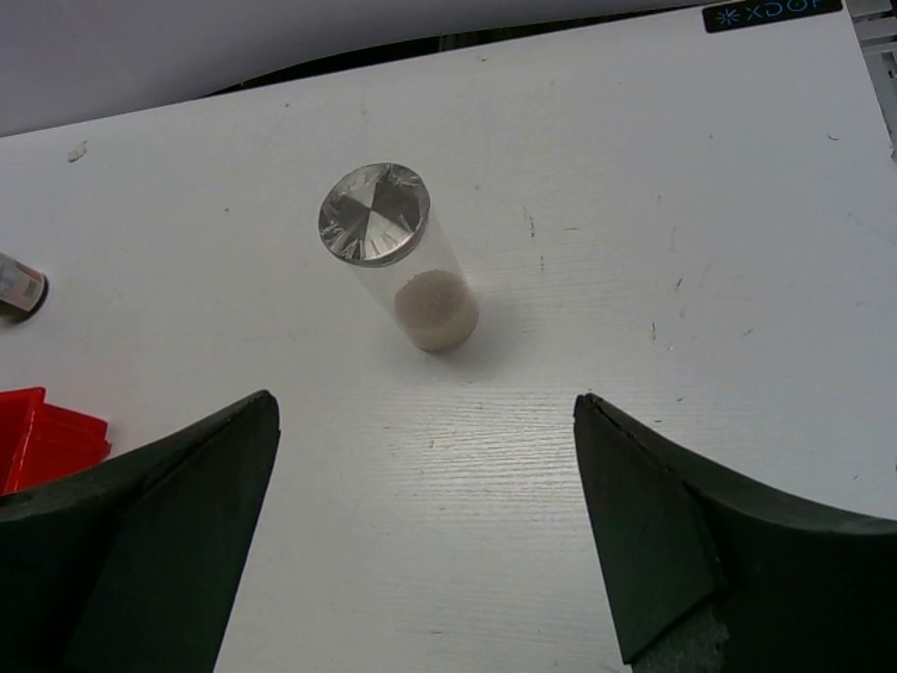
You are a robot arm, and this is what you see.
- width of the silver-lidded shaker, in centimeters?
- 5.8 cm
- whats closer to the camera the red label or the silver-lidded shaker
- the silver-lidded shaker
